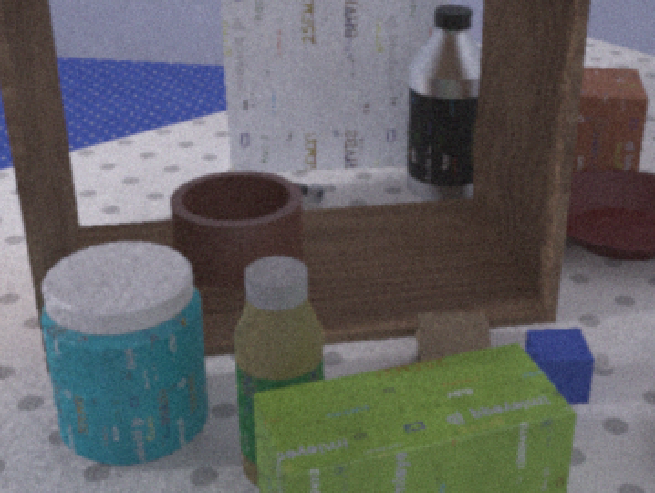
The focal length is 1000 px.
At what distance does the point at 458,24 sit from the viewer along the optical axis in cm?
77.9

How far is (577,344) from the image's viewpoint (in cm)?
58.4

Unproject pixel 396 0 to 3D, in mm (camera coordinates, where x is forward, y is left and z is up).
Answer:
(827, -57, 204)

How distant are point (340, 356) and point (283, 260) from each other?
15.0 cm

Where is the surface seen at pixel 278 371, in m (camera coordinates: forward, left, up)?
(0.493, 0.024, -0.061)

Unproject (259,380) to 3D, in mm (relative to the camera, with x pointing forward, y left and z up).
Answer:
(498, 33, -66)

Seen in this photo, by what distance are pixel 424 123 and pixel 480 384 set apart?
14.05 inches

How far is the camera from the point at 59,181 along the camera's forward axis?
68.6 cm

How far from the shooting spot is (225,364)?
0.631 metres

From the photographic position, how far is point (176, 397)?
0.537 m

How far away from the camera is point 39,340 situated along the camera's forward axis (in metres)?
0.659

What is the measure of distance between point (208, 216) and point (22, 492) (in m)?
0.275

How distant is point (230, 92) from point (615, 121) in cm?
32.5

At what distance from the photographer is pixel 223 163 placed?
2.980ft

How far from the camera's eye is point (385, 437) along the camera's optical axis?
1.504 ft

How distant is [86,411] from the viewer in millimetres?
529
